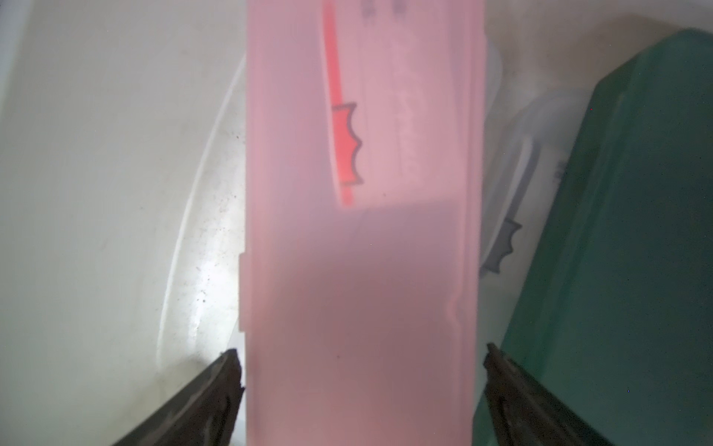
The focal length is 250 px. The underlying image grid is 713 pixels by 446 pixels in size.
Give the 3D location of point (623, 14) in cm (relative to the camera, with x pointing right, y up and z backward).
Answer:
(13.4, 9.7, -12.5)

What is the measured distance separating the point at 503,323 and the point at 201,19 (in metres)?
0.230

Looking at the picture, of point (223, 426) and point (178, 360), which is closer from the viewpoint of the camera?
point (223, 426)

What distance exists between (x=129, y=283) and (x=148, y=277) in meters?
0.013

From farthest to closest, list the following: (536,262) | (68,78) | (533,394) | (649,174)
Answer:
(68,78)
(536,262)
(649,174)
(533,394)

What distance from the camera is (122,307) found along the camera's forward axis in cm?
15.3

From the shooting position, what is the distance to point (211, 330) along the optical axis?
14.9 centimetres

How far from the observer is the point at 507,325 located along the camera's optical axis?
0.135 metres

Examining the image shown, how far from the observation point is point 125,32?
0.146 metres

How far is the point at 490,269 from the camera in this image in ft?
0.440

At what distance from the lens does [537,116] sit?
5.11 inches

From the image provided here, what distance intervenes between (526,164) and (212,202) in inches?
6.86

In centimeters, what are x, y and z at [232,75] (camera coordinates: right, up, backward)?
(-6.9, 7.7, -14.0)

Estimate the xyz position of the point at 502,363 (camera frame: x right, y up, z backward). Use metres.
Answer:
(0.051, -0.046, -0.086)

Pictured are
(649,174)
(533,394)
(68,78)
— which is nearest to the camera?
(533,394)

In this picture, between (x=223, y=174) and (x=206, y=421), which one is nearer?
(x=206, y=421)

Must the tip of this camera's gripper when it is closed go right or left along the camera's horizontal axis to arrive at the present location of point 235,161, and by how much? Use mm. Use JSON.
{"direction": "left", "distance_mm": 74}

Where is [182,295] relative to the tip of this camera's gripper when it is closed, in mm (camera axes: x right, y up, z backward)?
(-110, 10, -55)

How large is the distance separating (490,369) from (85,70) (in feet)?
0.850

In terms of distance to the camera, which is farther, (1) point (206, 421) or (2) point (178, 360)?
(2) point (178, 360)

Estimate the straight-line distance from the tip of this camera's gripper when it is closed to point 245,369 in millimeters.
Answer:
65

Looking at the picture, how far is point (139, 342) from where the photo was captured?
15.4cm

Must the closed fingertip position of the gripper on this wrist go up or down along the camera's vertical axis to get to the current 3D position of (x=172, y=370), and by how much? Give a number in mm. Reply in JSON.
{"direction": "down", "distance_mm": 34}

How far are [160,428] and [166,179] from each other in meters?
0.128

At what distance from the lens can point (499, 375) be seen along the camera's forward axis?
3.43 inches

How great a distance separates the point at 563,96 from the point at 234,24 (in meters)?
0.180

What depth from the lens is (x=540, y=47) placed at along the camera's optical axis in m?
0.128
